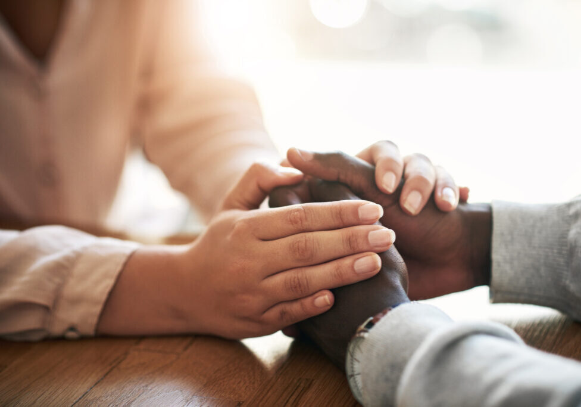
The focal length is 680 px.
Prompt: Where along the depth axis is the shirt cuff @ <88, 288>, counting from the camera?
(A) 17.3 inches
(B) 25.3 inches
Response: (A) 17.3 inches

